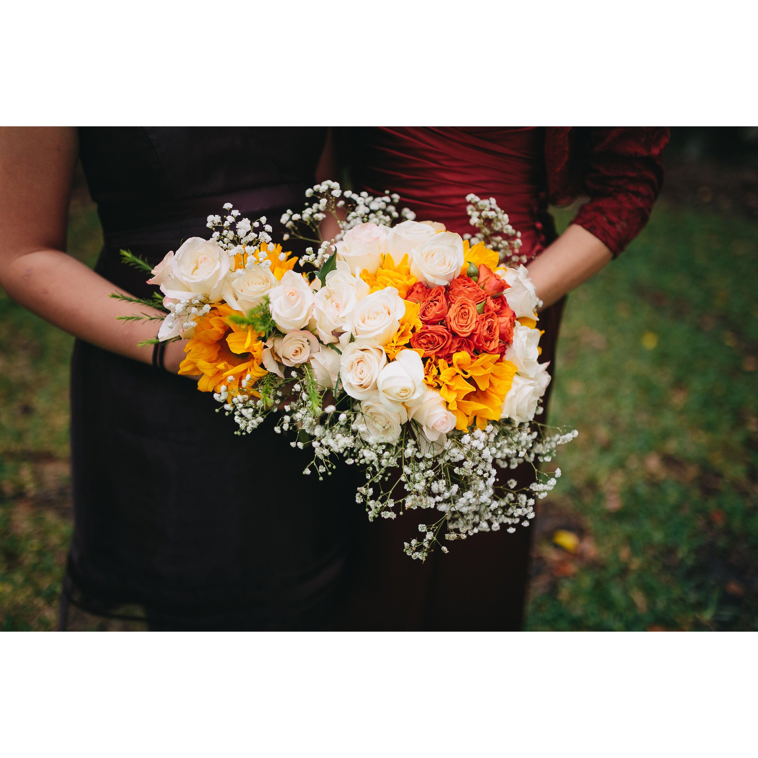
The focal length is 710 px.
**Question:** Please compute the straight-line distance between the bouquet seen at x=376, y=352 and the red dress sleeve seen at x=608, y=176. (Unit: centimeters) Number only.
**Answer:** 41.6

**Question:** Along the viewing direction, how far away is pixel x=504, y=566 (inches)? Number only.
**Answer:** 39.8

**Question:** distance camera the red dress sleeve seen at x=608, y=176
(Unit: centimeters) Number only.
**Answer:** 88.8

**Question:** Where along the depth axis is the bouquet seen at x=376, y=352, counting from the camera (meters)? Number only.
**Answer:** 0.696

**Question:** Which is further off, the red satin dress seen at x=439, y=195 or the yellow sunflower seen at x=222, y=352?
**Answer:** red satin dress

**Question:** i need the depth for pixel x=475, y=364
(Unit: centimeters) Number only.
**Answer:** 70.0

